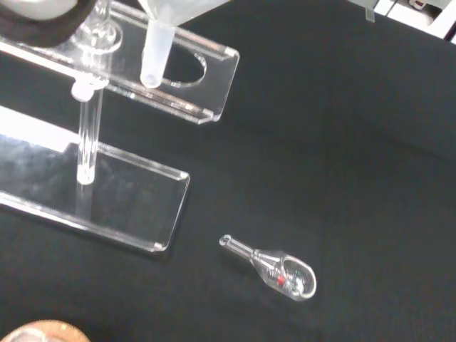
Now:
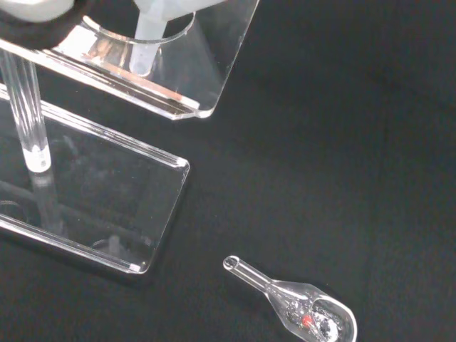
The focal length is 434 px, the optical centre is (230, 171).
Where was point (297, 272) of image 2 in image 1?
[272, 248]
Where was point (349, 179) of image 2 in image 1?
[305, 184]
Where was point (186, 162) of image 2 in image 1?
[187, 175]
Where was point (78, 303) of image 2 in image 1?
[120, 271]
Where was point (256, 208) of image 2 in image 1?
[239, 206]
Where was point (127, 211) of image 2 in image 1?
[148, 210]
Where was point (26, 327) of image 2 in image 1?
[86, 286]
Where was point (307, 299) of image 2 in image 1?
[279, 261]
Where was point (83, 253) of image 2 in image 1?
[120, 238]
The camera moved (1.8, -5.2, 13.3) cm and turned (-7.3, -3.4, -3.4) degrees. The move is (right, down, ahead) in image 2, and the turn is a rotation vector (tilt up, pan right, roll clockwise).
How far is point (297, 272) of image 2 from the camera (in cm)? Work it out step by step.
In image 1: (272, 248)
Lens distortion: small
With the camera's turn undone = (272, 248) rotated by (7.3, 3.4, 3.4) degrees = (294, 195)
Shift in y = 195 − 272 = -77 px
Pixels from centre = 195 − 171 = 24 px
Depth = (focal length × move down − pixels from centre × move ahead) ÷ shift = (434 × (-5.2) − 24 × 13.3) ÷ (-77) = (-2256.8 − 319.2) ÷ (-77) = -2576 ÷ (-77) = 33.5 cm
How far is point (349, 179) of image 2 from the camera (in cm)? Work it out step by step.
In image 1: (305, 184)
Lens distortion: small
With the camera's turn undone = (305, 184) rotated by (7.3, 3.4, 3.4) degrees = (333, 134)
Shift in y = 134 − 179 = -45 px
Pixels from centre = 134 − 171 = -37 px
Depth = (focal length × move down − pixels from centre × move ahead) ÷ shift = (434 × (-5.2) − (-37) × 13.3) ÷ (-45) = (-2256.8 − (-492.1)) ÷ (-45) = -1764.7 ÷ (-45) = 39.2 cm
